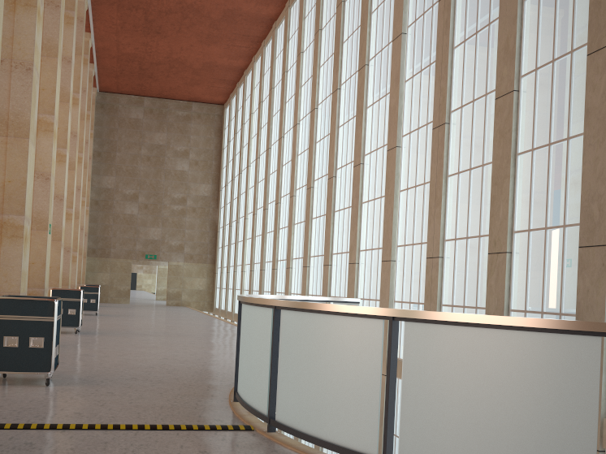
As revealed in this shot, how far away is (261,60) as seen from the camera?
151 feet

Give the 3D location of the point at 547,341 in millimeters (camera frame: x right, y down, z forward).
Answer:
(2154, 1010, 6330)

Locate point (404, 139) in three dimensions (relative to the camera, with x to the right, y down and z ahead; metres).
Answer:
(3.08, -2.64, 22.07)

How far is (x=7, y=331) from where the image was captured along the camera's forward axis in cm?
1218

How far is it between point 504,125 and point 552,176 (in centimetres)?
218

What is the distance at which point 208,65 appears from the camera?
51247mm

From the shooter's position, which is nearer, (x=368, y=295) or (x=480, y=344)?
(x=480, y=344)

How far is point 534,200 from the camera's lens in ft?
49.0

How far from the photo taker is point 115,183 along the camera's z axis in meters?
59.4

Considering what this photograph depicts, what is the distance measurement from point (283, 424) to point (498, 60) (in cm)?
1096

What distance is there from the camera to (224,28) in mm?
43830

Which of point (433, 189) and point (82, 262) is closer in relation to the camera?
point (433, 189)

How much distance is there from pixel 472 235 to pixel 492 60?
13.5ft

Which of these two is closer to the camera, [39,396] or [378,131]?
[39,396]

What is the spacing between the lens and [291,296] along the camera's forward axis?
16389 millimetres

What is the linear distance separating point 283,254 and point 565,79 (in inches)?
929

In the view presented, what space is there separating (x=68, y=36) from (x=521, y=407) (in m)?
30.6

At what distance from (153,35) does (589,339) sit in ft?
142

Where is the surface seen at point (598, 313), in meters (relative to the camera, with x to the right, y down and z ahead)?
(5.09, 1.49, 12.47)

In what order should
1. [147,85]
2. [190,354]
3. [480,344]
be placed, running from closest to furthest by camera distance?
[480,344] < [190,354] < [147,85]

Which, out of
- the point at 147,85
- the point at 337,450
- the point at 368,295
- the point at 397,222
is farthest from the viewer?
the point at 147,85

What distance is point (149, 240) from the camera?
2352 inches

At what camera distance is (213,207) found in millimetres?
61314
